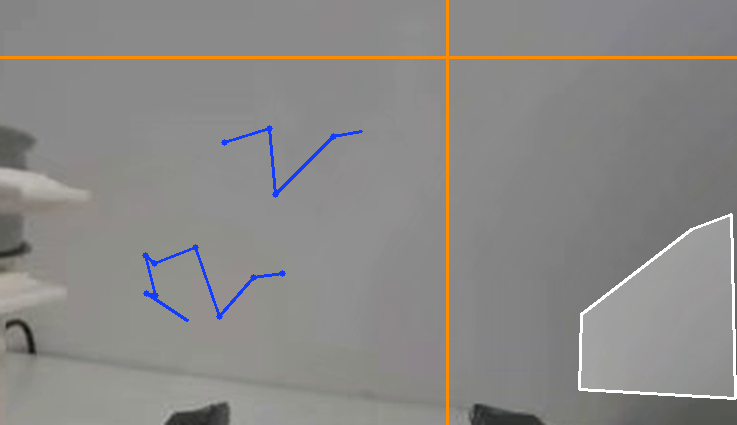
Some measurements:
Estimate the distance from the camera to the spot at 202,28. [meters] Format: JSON {"answer_m": 0.659}
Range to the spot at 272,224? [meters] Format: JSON {"answer_m": 0.659}
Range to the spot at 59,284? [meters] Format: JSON {"answer_m": 0.662}
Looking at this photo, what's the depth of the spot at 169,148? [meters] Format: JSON {"answer_m": 0.663}
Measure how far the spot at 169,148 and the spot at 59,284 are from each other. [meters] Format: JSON {"answer_m": 0.191}
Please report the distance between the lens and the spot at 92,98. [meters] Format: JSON {"answer_m": 0.663}
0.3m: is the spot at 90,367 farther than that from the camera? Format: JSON {"answer": true}
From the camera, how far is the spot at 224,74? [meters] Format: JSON {"answer_m": 0.659}
